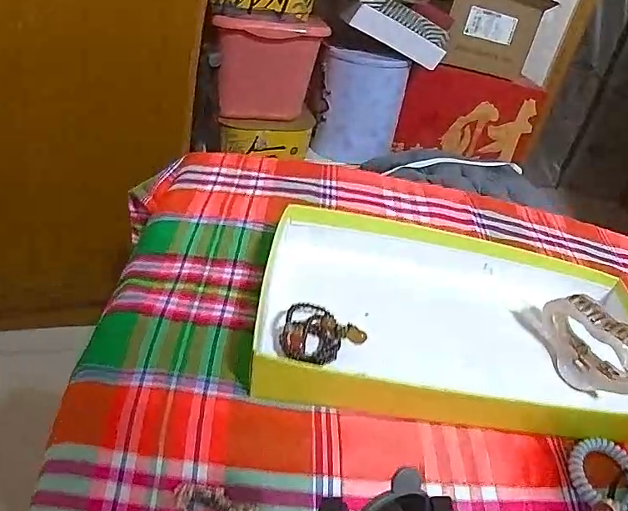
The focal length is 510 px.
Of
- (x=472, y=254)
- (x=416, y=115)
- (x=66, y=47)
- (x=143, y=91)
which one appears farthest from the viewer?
(x=416, y=115)

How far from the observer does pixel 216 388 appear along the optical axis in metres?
0.268

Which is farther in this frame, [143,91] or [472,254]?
[143,91]

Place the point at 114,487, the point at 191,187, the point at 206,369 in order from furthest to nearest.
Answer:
1. the point at 191,187
2. the point at 206,369
3. the point at 114,487

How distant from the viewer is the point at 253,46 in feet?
2.981

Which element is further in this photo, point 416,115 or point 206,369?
point 416,115

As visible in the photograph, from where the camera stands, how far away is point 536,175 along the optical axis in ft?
6.273

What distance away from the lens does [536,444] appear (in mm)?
265

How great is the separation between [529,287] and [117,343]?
30.8 cm

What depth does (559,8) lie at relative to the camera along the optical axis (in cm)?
121.4

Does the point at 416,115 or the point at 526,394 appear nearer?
the point at 526,394

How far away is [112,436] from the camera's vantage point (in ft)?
0.764

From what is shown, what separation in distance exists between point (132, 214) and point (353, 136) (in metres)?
0.678

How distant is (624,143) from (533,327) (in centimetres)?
194.5

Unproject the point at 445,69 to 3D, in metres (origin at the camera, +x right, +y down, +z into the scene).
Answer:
(0.288, -0.451, 1.133)

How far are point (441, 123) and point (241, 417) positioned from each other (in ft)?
3.663

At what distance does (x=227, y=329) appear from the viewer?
1.006ft

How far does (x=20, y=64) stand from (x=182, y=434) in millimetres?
640

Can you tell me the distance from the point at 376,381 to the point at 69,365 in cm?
80.6

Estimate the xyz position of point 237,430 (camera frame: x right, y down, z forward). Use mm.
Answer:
(-40, 87, 248)

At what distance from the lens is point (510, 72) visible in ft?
3.897

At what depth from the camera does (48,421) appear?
773 millimetres

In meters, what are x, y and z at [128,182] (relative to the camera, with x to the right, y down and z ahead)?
(-0.296, -0.126, 0.784)
